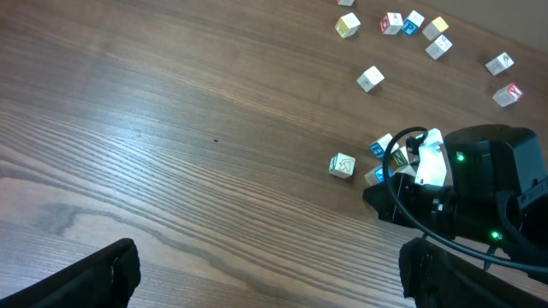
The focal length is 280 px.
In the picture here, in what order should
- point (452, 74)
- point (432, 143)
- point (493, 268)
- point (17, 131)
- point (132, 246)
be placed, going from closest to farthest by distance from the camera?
point (132, 246), point (432, 143), point (17, 131), point (493, 268), point (452, 74)

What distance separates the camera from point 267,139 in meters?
0.461

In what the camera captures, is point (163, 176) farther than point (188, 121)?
No

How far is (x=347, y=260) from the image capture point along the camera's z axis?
429mm

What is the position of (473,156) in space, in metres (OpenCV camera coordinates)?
(0.188, 0.002, 0.262)

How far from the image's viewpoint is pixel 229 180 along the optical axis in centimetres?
43.1

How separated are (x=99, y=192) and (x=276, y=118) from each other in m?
0.290

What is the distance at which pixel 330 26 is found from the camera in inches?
21.60

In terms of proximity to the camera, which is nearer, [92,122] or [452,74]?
[92,122]

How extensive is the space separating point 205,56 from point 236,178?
22.0 centimetres

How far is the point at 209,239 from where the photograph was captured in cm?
40.3

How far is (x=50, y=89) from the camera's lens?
0.419m

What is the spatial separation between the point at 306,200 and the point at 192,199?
17.5 centimetres

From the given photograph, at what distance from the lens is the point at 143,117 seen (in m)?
0.433

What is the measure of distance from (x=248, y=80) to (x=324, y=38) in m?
0.182

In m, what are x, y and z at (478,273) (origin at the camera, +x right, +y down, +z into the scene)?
(0.050, 0.029, 0.067)

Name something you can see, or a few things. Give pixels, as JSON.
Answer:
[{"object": "alphabet block", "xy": [383, 154]}]

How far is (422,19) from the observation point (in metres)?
0.560
